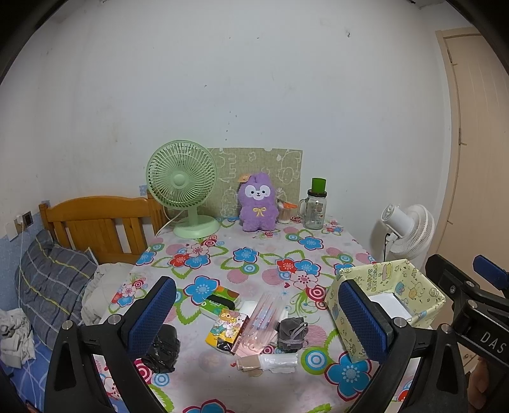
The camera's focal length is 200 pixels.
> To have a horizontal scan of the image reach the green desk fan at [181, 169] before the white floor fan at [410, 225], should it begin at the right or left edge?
left
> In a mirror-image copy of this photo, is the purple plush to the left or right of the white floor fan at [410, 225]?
right
